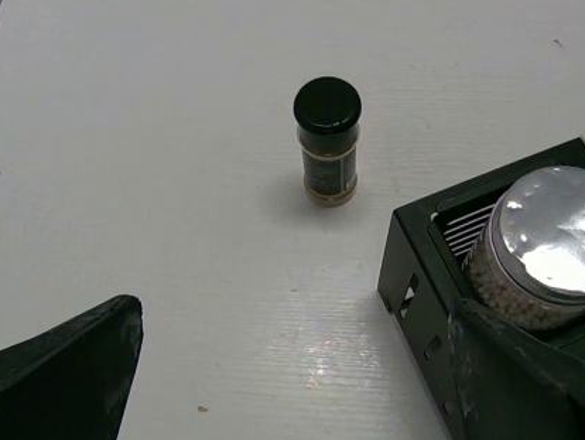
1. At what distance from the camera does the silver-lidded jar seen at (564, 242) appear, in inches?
8.4 in.
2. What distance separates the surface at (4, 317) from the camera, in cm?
40.6 cm.
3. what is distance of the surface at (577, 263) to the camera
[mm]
210 mm.
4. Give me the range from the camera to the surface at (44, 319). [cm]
40.3 cm.
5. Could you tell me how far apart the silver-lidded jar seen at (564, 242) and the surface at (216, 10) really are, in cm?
39.9 cm.
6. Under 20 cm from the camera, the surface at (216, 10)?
No.
